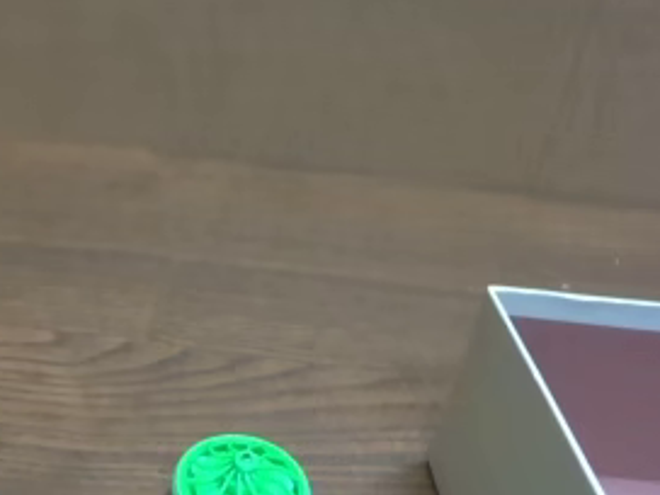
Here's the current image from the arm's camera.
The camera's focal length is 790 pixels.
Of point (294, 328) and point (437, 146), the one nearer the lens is point (294, 328).
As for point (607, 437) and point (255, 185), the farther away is point (255, 185).
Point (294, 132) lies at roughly sixty-one centimetres from the camera.
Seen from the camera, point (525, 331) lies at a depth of thirty-three centimetres.
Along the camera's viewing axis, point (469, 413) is thirty-two centimetres out.
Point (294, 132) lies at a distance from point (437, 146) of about eleven centimetres.
